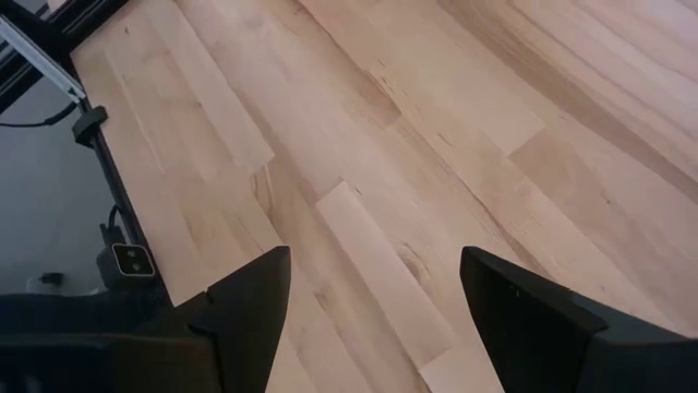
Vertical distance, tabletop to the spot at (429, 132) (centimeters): 0.0
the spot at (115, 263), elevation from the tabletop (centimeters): 5.3
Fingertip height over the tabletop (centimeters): 23.7
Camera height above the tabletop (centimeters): 34.5
